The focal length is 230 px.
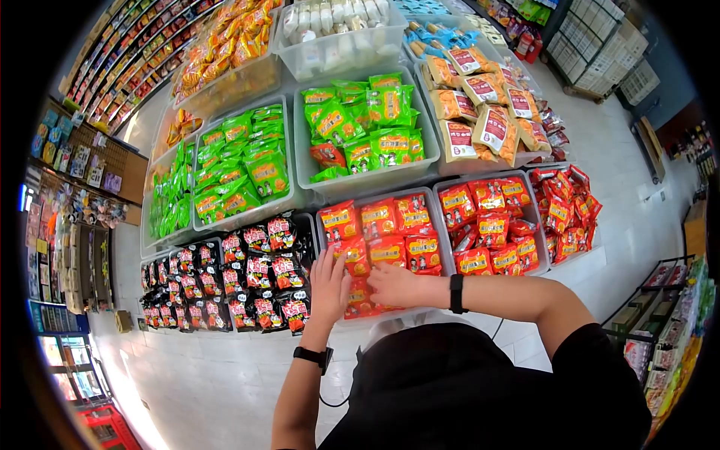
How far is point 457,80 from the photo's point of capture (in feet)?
1.424

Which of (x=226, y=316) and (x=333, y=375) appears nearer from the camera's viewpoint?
(x=226, y=316)

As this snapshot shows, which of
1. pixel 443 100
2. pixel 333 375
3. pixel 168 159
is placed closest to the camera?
pixel 443 100

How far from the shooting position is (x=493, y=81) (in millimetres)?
410

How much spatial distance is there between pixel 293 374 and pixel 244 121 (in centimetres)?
58.6

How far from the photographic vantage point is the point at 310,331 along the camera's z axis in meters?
0.428

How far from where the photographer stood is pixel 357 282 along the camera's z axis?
53.6 cm

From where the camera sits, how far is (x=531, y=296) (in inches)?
11.54

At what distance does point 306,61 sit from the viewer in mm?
431

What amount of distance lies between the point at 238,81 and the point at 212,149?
0.658 feet

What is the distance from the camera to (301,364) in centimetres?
37.0

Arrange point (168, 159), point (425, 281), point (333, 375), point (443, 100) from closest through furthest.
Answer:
point (425, 281) < point (443, 100) < point (168, 159) < point (333, 375)

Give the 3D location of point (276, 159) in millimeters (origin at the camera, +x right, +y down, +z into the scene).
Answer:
(-197, -139, 431)

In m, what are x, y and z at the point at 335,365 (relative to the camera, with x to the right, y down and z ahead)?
(-0.236, 0.903, 1.294)

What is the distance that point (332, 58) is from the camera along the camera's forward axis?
43.3cm

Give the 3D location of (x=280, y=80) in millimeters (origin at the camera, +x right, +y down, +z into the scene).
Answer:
(-242, -389, 486)

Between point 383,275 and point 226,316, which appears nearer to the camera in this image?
point 383,275

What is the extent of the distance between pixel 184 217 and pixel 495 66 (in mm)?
907

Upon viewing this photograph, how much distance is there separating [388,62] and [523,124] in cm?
35.6

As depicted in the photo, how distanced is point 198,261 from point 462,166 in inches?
33.03

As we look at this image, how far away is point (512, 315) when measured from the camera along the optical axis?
29.9 cm

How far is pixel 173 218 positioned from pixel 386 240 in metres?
0.587
